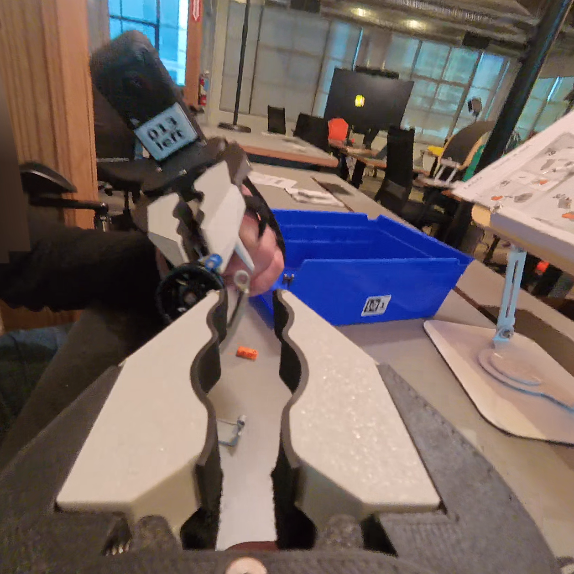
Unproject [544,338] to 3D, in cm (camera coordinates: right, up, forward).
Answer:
(39.0, -8.6, 60.5)

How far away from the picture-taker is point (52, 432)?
0.067 metres

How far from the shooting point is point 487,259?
2.448 meters

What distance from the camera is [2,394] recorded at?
1.473ft

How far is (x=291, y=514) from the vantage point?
0.242m

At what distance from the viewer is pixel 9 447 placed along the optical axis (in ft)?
0.734

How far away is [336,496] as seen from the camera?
6.3 centimetres

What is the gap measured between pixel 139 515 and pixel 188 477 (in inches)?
0.40

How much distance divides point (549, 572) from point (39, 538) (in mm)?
77

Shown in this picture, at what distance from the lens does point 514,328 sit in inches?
24.36

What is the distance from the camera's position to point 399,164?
2.837 meters

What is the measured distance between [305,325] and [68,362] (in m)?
0.291

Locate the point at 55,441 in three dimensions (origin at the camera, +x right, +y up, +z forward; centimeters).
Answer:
(-4.6, -3.1, 6.5)

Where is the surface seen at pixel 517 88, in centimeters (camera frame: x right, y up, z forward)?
(58.2, 49.7, 108.5)

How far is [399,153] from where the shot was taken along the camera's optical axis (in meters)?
2.802

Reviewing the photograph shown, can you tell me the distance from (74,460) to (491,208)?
56.1cm
